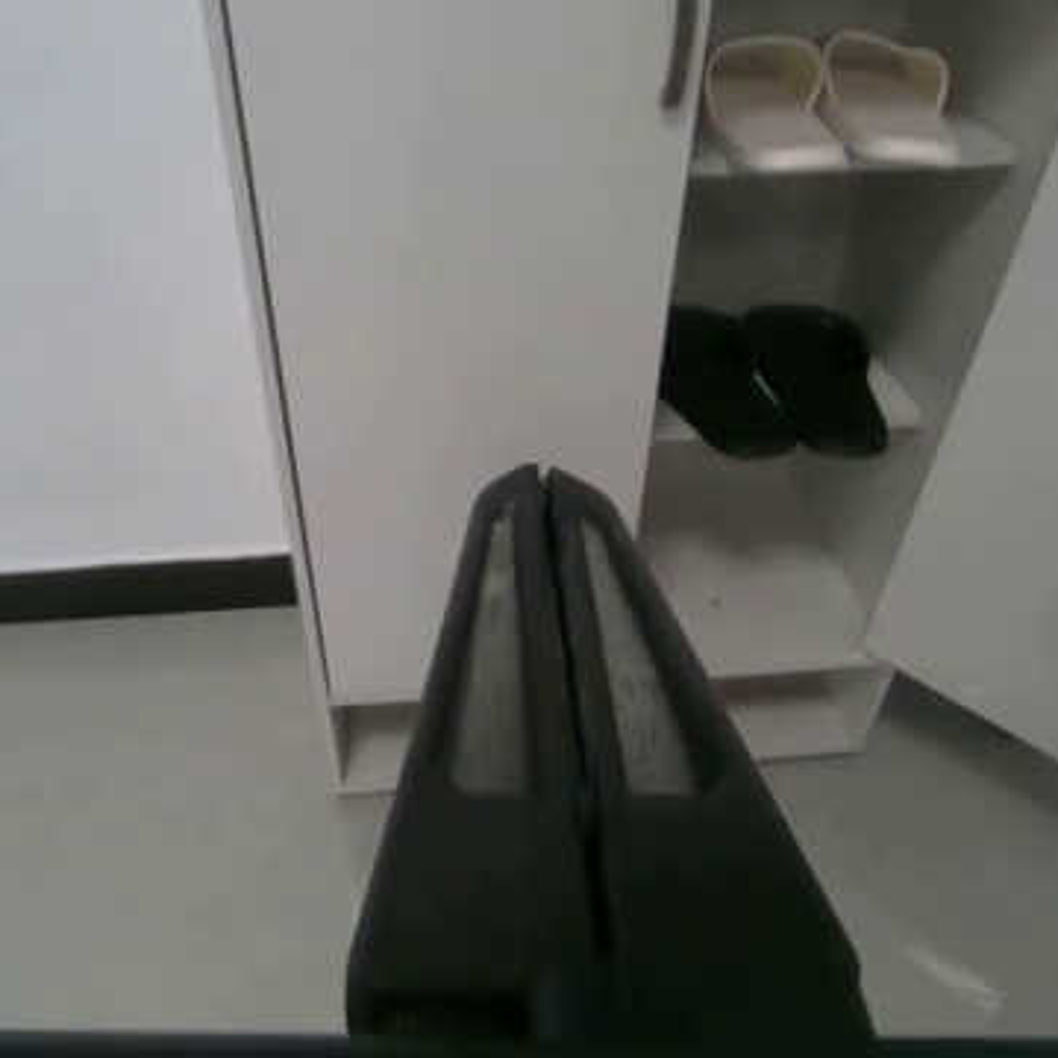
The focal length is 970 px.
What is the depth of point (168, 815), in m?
0.802
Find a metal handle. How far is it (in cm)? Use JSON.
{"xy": [680, 77], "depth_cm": 45.4}
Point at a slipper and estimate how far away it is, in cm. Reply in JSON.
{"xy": [889, 77], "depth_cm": 58.3}
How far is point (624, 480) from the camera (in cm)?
61.3
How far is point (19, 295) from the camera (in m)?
0.741
